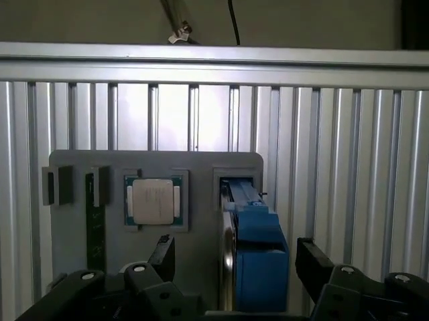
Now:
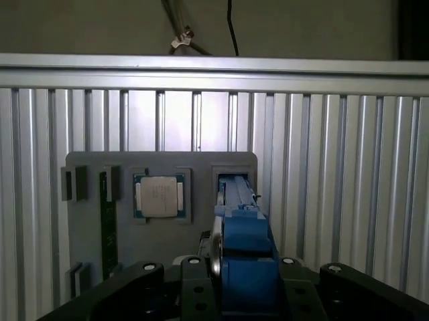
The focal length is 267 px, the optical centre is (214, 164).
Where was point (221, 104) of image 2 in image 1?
[221, 99]
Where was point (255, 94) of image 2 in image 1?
[259, 88]
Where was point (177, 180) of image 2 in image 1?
[174, 184]
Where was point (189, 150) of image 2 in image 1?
[185, 149]
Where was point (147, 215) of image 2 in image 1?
[139, 222]
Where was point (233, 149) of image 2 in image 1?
[234, 149]
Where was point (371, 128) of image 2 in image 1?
[386, 126]
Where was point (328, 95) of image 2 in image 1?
[340, 90]
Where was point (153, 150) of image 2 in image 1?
[146, 149]
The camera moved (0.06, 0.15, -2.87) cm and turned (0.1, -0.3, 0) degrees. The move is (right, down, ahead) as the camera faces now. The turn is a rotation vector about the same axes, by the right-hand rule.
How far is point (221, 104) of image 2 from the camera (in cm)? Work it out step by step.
Match in image 1: (221, 99)
Lens distortion: small
Corrected for the turn = (221, 99) rotated by (-0.1, 0.3, 0) degrees = (222, 99)
Shift in y = 99 - 104 = -5 px, too small to triangulate
Depth ≈ 28.6 cm
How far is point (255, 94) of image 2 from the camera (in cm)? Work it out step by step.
Match in image 1: (259, 88)
Lens distortion: small
Corrected for the turn = (259, 88) rotated by (-0.1, 0.3, 0) degrees = (260, 88)
Shift in y = 88 - 94 = -6 px, too small to triangulate
Depth ≈ 28.6 cm
